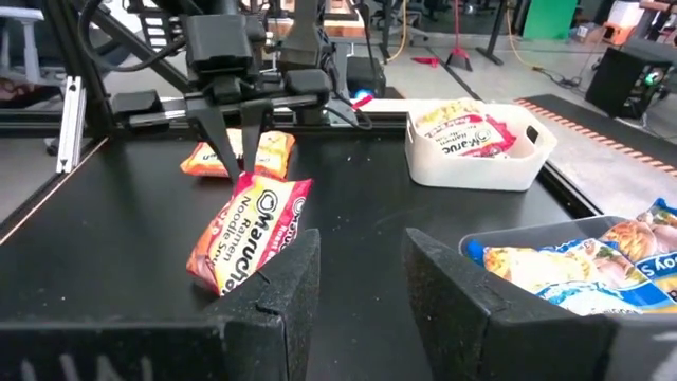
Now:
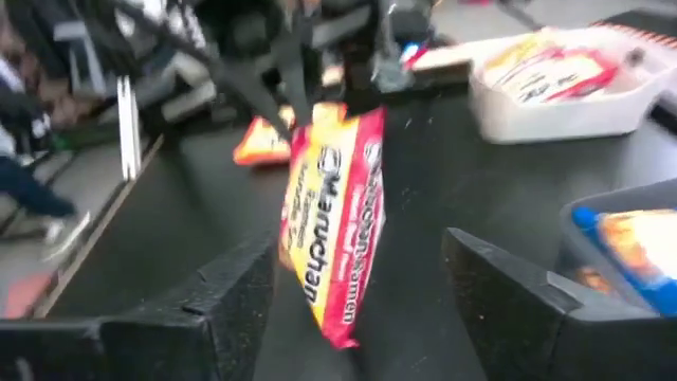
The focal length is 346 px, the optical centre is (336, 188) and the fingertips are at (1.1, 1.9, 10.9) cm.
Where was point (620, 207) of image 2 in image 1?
[499, 244]
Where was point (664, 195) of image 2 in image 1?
[536, 238]
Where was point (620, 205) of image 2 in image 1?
[500, 242]
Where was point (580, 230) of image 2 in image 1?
[471, 258]
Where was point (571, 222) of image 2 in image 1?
[466, 252]
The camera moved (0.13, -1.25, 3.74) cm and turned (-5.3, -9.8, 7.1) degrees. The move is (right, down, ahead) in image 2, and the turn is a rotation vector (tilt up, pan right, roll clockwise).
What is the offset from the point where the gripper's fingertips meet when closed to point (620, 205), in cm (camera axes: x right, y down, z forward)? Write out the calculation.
Match in image 1: (500, 242)
Lens distortion: small, but the point shifts too little to triangulate reliably
Depth by eye ≈ 24.2 cm
Right of the camera ≈ 20.2 cm
Down from the camera ≈ 1.3 cm
From the fingertips = (right, down, depth) - fingertips = (20.2, 1.3, 24.2) - (1.1, 1.9, 10.9) = (19.1, -0.6, 13.3) cm
Between the fingers? no
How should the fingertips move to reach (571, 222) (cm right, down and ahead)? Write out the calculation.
Match in image 1: (466, 252)
Lens distortion: small, but the point shifts too little to triangulate reliably
Depth by eye ≈ 23.7 cm
Right of the camera ≈ 16.3 cm
Down from the camera ≈ 2.4 cm
From the fingertips = (right, down, depth) - fingertips = (16.3, 2.4, 23.7) - (1.1, 1.9, 10.9) = (15.2, 0.5, 12.8) cm
Between the fingers? no
